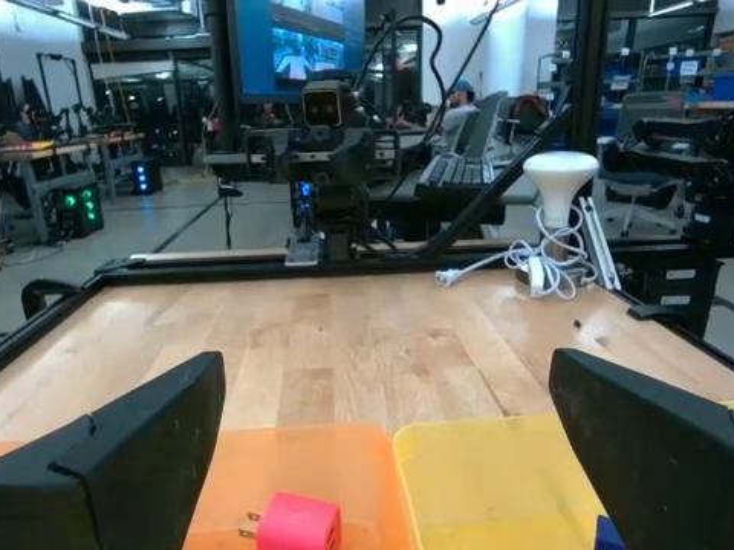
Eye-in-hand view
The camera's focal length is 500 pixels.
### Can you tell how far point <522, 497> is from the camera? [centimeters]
Maybe 30.7 cm.

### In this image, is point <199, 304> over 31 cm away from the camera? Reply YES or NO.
YES.

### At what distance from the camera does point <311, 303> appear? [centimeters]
Maybe 65.8 cm.

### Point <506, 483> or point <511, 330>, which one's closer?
It's point <506, 483>.

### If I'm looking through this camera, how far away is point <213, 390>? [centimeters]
I'd estimate 9.7 cm.

